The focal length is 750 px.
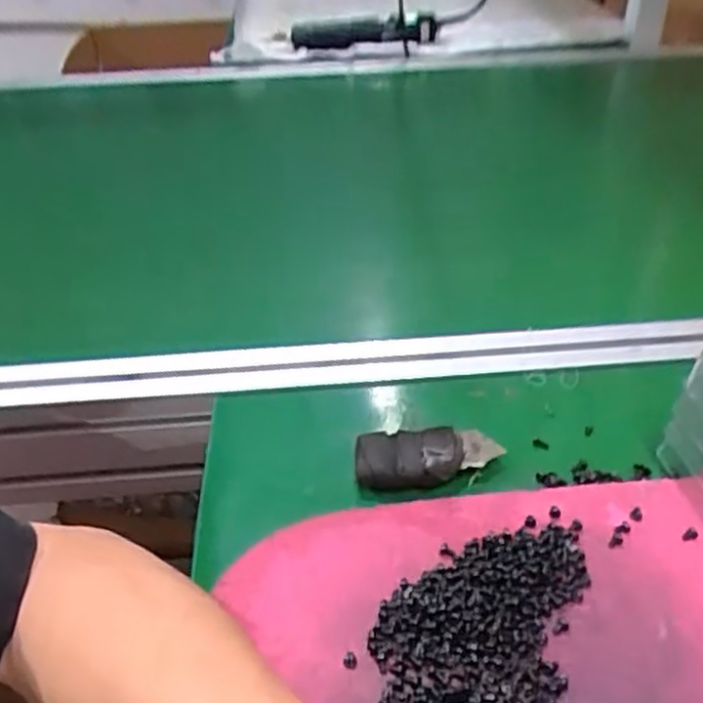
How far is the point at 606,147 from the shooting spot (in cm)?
94.4

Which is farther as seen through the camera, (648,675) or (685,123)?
(685,123)

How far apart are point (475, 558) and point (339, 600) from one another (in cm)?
6.1

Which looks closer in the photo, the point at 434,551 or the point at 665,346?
the point at 434,551

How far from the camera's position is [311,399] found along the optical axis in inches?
16.88

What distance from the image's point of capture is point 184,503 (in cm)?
49.5

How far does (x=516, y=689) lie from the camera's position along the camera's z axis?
0.28 meters

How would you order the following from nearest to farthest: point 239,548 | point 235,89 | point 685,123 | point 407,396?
point 239,548
point 407,396
point 685,123
point 235,89

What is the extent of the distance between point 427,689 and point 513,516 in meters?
0.09

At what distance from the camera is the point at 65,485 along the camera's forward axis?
476 millimetres

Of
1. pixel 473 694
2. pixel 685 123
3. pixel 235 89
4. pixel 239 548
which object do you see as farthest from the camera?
pixel 235 89

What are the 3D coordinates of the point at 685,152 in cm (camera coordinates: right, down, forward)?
(44.9, -26.7, 100.5)

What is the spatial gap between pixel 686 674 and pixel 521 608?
6.4 cm

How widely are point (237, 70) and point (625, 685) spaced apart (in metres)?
0.95

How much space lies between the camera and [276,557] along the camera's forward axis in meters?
0.33

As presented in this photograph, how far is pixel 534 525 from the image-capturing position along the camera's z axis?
33.6cm

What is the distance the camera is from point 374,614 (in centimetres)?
30.2

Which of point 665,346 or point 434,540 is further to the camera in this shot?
point 665,346

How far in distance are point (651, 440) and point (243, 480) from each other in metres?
0.21

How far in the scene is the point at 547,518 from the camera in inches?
13.36

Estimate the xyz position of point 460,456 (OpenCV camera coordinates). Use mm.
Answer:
(54, 52, 371)

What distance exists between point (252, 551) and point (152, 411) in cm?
14.3

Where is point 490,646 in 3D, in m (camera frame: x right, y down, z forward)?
(0.053, 0.113, 0.287)
